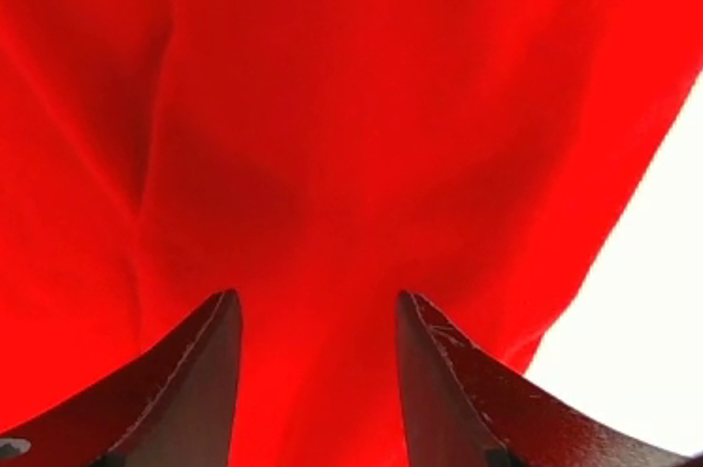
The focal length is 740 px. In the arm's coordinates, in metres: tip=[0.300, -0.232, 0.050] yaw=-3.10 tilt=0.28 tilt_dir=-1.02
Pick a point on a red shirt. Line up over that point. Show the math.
Red shirt: at (189, 42)
Going straight down, the gripper lands at: (328, 207)
Offset right in the picture ~ -0.029 m
Offset up in the picture ~ 0.040 m
Picture right, in the arm's axes = (cos(yaw), sin(yaw)) = (cos(-3.10), sin(-3.10)) = (-0.999, -0.042)
Picture up, in the arm's axes = (-sin(yaw), cos(yaw)) = (0.042, -0.999)
Move = offset right * picture right + offset up * picture up = -0.029 * (-0.999, -0.042) + 0.040 * (0.042, -0.999) = (0.031, -0.039) m
Goal = tip + move = (0.300, -0.232) + (0.031, -0.039) = (0.331, -0.271) m
Distance to move = sqrt(0.031**2 + (-0.039)**2) = 0.050 m
Lined up to begin with (within 0.02 m)? 0.050 >= 0.02, so no
